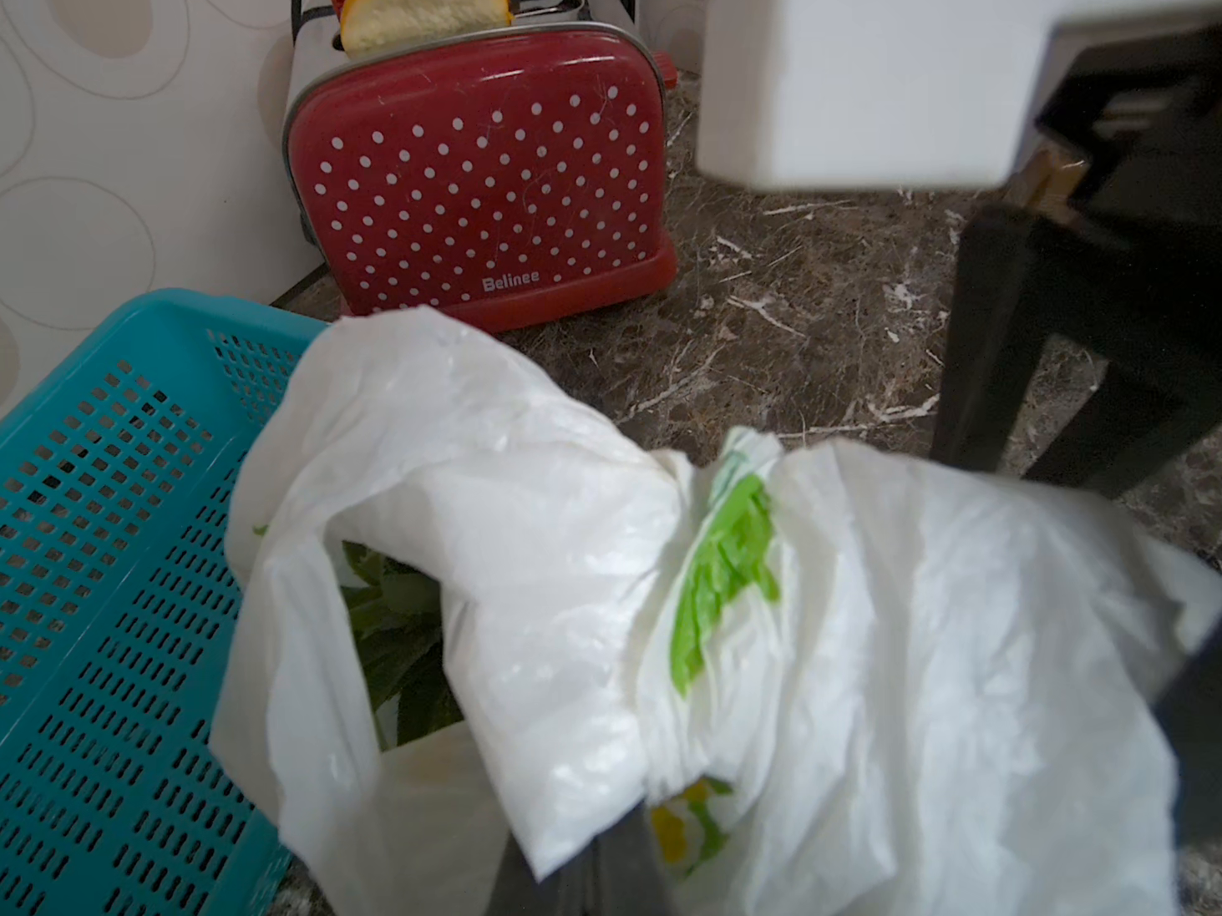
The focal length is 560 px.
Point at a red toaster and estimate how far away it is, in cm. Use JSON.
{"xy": [470, 151], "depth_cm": 34.7}
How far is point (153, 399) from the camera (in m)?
0.374
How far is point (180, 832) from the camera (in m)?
0.298
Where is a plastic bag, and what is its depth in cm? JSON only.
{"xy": [844, 648], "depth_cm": 7.7}
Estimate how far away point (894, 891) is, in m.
0.070
